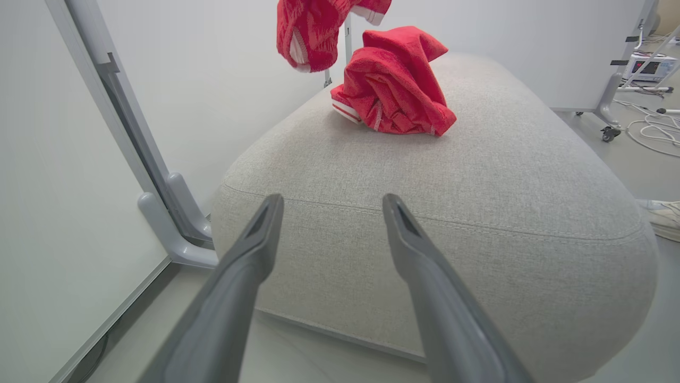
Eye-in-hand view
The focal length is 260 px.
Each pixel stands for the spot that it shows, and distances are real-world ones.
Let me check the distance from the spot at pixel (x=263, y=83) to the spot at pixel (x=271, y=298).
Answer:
73.4 centimetres.
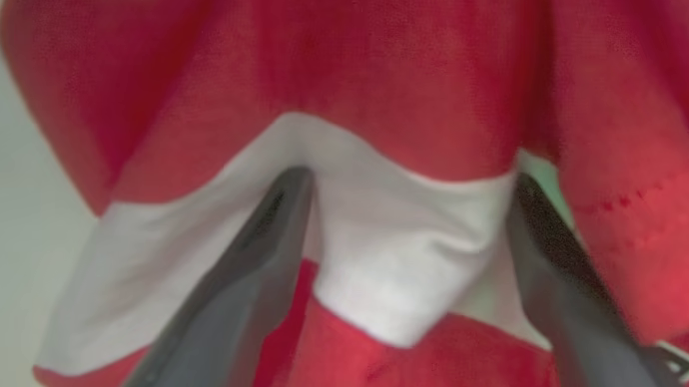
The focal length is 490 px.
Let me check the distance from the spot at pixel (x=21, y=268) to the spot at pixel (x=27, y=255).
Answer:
3.1 centimetres.
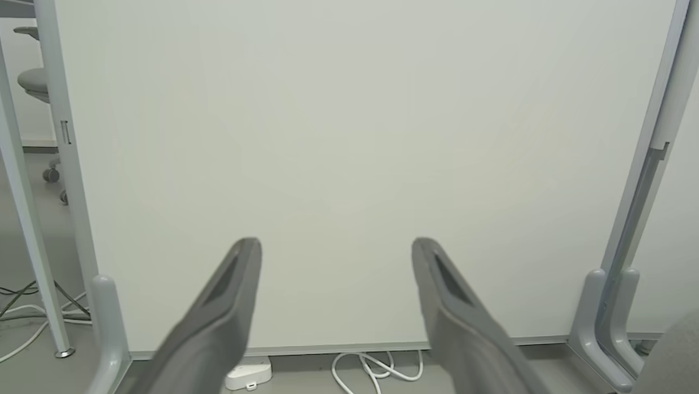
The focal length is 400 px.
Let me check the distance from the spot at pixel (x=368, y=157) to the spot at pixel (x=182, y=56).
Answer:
32.6 centimetres.
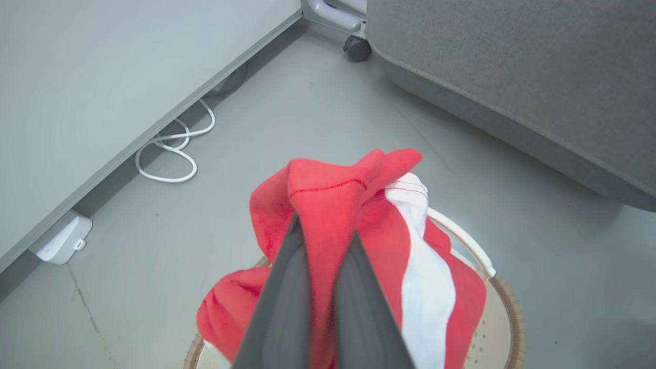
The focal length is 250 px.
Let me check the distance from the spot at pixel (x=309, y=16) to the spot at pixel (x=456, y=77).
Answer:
41.5 centimetres.
